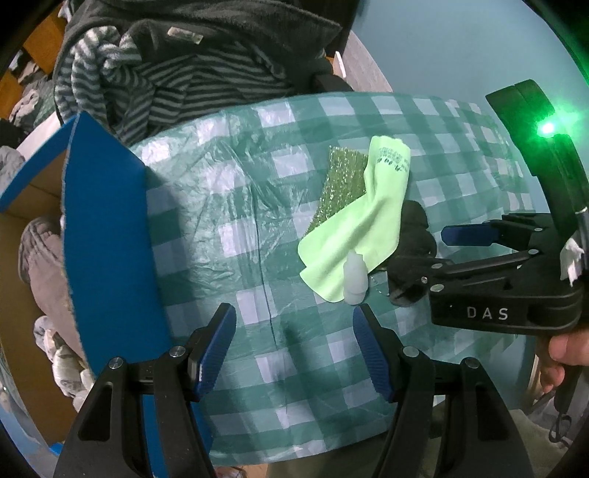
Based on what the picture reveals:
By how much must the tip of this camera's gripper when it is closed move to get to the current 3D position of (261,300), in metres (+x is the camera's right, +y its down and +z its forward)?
(-0.027, 0.010, 0.056)

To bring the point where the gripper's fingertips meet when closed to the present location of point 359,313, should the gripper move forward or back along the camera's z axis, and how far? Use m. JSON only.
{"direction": "back", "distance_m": 0.023}

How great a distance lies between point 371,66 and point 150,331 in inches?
37.89

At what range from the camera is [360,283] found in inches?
6.65

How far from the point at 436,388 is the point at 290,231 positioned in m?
0.16

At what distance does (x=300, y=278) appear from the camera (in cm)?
19.0

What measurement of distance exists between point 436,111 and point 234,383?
409mm

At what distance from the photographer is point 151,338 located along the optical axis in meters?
0.14

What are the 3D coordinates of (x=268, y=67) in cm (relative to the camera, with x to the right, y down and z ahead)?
(-4.3, -32.1, 30.5)

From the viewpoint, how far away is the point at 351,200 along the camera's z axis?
189mm

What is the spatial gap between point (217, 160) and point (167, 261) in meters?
0.11

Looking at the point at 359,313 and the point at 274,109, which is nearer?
the point at 359,313

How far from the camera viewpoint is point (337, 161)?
0.19 m

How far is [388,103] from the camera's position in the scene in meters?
0.22

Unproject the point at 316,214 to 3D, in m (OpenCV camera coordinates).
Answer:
(0.019, -0.029, 0.190)

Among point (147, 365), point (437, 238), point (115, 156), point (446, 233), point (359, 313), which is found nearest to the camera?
point (147, 365)

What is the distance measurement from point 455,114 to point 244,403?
456 mm

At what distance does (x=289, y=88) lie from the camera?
14.18 inches

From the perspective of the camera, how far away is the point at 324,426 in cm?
17.4

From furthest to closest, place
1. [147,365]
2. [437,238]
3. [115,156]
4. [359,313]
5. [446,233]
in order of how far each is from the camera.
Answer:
[437,238] > [446,233] > [115,156] > [359,313] > [147,365]

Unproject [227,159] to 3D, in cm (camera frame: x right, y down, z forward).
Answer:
(-6.3, -8.5, 19.8)

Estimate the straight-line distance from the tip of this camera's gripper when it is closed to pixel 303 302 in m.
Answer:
0.06

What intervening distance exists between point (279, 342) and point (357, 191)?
0.488 feet

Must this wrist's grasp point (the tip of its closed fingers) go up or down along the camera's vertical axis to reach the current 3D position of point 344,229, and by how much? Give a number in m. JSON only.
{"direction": "up", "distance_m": 0.049}

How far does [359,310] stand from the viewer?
10.8cm

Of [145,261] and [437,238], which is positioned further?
[437,238]
